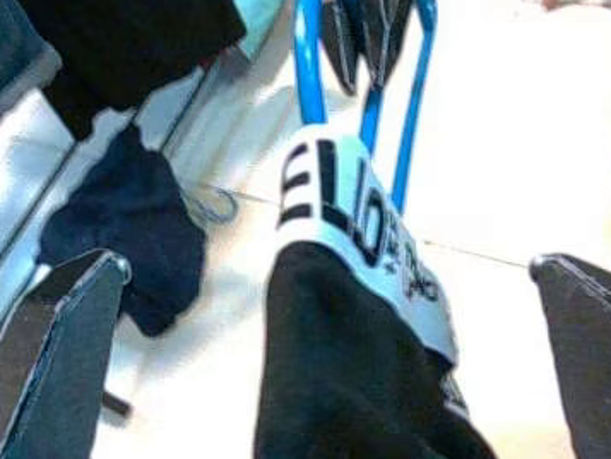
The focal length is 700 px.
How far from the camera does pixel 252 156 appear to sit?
4.255ft

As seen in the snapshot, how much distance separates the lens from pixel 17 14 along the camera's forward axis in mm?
832

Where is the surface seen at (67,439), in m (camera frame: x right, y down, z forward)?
(-0.028, 0.025, 0.082)

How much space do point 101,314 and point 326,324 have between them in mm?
59

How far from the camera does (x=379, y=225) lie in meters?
0.193

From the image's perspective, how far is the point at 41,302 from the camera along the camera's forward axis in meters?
0.086

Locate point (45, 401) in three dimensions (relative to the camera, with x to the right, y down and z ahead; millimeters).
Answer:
(-28, 19, 76)

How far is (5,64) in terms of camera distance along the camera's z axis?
2.757 ft

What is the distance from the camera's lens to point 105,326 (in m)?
0.104

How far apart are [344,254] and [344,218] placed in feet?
0.034

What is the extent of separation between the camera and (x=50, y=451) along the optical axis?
77 mm

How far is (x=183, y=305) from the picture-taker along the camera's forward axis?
1.158 m

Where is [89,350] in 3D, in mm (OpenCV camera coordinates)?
(-29, 16, 93)

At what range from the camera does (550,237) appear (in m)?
1.063
